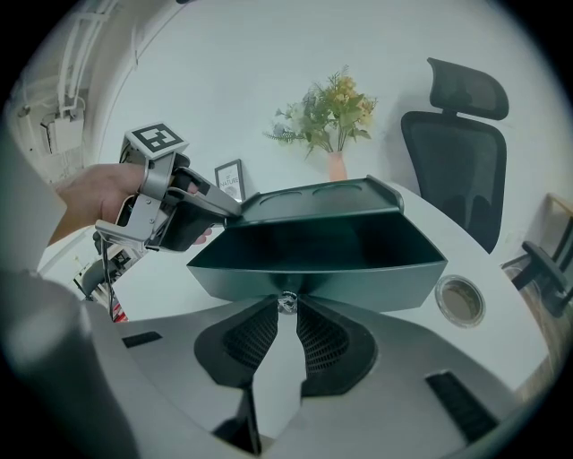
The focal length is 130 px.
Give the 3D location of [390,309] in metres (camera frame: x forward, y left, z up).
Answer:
(0.109, -0.108, -0.084)

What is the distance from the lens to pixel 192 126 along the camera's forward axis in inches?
19.25

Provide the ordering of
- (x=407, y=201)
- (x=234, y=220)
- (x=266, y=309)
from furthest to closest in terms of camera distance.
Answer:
(x=407, y=201)
(x=234, y=220)
(x=266, y=309)

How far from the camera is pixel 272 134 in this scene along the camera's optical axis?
353mm

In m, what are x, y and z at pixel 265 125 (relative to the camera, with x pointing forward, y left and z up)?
(0.441, 0.084, 0.397)

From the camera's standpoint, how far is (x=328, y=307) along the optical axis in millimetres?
79

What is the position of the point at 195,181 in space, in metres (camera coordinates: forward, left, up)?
(0.143, 0.113, 0.058)

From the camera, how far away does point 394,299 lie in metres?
0.103

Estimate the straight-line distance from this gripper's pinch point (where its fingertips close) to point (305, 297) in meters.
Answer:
0.024

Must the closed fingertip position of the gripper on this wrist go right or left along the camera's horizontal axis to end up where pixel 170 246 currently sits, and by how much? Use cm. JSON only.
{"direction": "left", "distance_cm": 15.1}

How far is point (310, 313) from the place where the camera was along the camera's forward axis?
83 millimetres

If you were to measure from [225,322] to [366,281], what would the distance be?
10.6 centimetres

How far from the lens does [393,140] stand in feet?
1.162

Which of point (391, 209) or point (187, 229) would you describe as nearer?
point (391, 209)

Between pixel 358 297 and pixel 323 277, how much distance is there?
42mm

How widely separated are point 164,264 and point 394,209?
66.6 cm

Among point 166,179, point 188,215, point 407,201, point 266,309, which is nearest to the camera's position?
point 266,309

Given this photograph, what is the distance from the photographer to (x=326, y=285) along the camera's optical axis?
0.107m

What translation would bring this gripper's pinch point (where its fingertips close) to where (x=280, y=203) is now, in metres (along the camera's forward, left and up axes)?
(0.114, 0.004, 0.096)

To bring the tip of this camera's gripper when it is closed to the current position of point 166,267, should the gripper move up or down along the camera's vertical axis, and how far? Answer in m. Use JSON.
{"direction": "down", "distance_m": 0.085}

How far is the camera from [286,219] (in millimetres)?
163

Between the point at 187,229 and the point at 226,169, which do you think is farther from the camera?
the point at 226,169

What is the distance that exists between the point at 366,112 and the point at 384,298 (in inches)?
15.67

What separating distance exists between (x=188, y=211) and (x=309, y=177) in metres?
0.453

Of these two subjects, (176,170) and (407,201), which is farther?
(407,201)

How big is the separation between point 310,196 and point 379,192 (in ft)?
0.340

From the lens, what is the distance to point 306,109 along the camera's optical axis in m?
0.249
